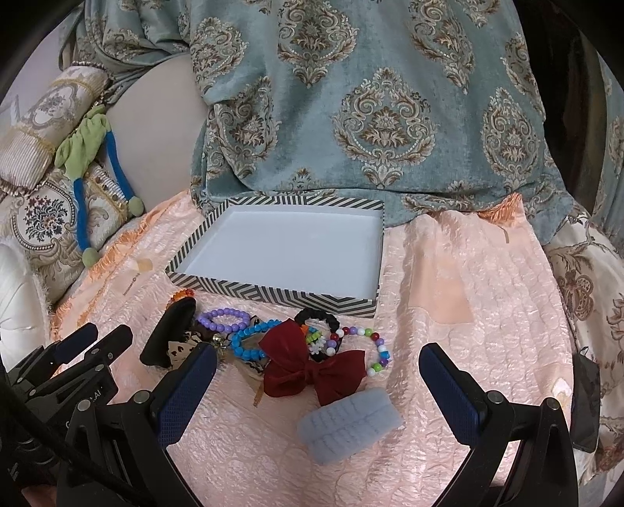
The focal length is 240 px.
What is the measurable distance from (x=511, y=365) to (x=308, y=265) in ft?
1.040

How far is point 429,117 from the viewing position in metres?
0.360

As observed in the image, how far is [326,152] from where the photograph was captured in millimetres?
452

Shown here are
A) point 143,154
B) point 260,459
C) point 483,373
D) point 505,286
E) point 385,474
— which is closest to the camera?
point 385,474

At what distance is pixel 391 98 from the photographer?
37.0 centimetres

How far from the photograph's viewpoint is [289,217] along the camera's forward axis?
1.500 feet

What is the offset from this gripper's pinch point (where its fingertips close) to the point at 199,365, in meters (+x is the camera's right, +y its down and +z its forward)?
(-0.050, 0.001, -0.041)

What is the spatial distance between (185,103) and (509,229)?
83.5 centimetres

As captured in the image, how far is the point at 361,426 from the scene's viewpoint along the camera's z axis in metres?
0.164

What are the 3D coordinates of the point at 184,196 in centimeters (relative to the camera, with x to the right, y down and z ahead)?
(-39.0, -24.0, 61.8)

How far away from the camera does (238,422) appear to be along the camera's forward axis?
8.02 inches

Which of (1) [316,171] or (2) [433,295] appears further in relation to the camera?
(1) [316,171]

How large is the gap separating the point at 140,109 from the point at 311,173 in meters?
0.624

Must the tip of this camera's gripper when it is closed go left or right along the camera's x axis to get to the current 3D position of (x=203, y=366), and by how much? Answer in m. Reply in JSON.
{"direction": "left", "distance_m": 0.049}

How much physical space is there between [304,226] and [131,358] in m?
0.367

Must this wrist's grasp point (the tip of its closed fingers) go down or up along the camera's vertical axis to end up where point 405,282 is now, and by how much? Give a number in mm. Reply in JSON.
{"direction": "up", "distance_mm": 29}

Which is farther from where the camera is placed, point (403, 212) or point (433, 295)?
point (403, 212)

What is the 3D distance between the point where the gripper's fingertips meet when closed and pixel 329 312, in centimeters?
16.5

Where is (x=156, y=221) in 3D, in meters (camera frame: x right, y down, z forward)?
(-0.418, -0.148, 0.528)

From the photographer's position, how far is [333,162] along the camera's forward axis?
0.455 m

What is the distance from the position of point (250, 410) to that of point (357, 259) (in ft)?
0.826

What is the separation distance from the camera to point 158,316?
0.313 m

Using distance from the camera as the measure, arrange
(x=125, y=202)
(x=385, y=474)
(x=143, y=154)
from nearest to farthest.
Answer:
(x=385, y=474)
(x=143, y=154)
(x=125, y=202)

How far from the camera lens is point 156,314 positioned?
1.035ft

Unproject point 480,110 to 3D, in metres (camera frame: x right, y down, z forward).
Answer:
(0.341, -0.341, 0.315)

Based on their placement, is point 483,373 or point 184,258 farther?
point 184,258

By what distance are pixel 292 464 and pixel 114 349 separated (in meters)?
0.179
